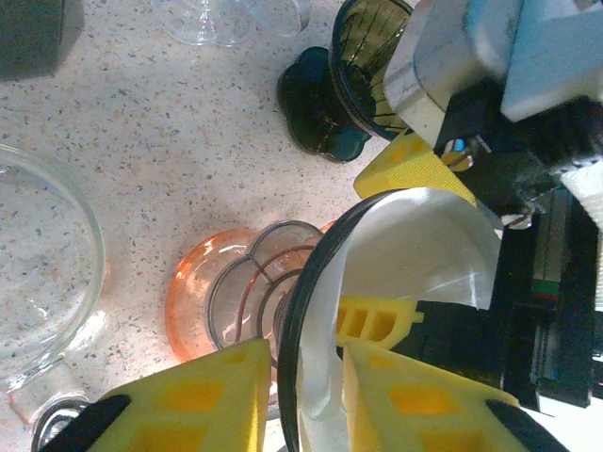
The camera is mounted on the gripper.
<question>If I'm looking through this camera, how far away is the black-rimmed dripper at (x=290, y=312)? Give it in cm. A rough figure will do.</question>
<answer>9 centimetres from the camera.</answer>
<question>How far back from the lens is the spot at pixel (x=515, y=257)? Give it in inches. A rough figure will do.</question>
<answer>The depth is 4 inches.</answer>
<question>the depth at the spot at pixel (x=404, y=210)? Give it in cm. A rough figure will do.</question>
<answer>Somewhere near 12 centimetres.</answer>
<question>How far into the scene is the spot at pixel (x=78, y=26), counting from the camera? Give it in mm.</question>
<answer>The spot at pixel (x=78, y=26) sits about 218 millimetres away.</answer>
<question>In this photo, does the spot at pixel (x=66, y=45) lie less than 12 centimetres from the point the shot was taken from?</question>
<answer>No</answer>
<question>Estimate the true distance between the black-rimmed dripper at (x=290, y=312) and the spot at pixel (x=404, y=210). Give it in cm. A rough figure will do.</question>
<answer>Estimated: 5 centimetres.</answer>
